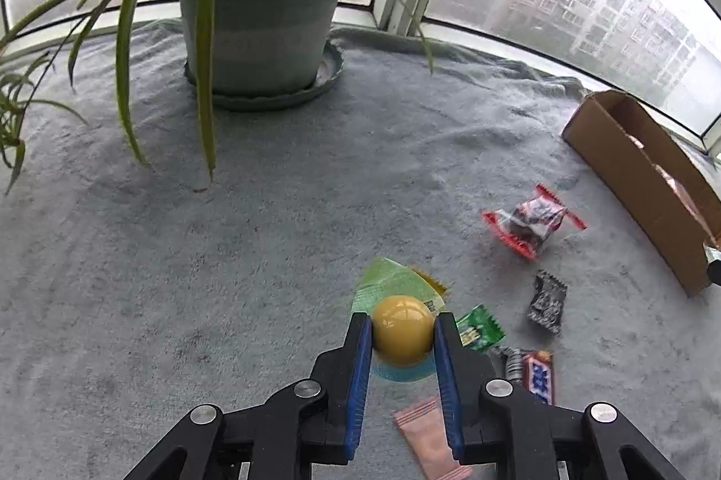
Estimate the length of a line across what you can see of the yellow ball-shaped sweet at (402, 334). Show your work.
True span ≈ 2.6 cm
Edges: (402, 295), (402, 366)
Apparent span = 366 - 295 = 71 px
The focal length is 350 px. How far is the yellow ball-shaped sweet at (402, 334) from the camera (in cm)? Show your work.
Distance from the camera = focal length · true span / apparent span = 350 · 2.6 / 71 = 12.8 cm
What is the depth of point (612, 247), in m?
0.275
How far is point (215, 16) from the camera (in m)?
0.170
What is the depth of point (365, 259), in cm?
20.1
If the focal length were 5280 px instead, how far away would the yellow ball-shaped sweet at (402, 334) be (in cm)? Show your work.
Distance from the camera = focal length · true span / apparent span = 5280 · 2.6 / 71 = 193.4 cm
